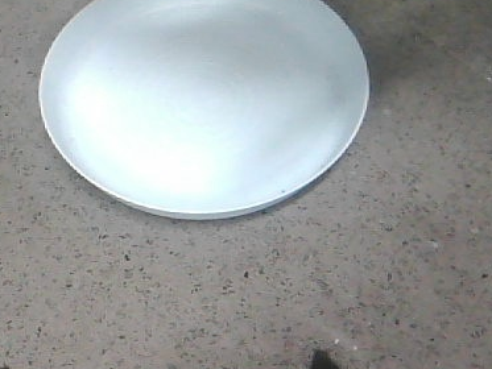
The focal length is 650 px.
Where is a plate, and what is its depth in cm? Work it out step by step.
Location: (199, 99)
Endpoints: (40, 99), (367, 99)
Span in the image = 367 − 40 = 327 px
Actual span ≈ 18.0 cm
Distance from the camera = focal length × actual span ÷ span in the image = 650 × 18.0 ÷ 327 = 35.8 cm
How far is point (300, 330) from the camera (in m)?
0.309
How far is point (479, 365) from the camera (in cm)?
29.7
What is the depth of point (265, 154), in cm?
35.6
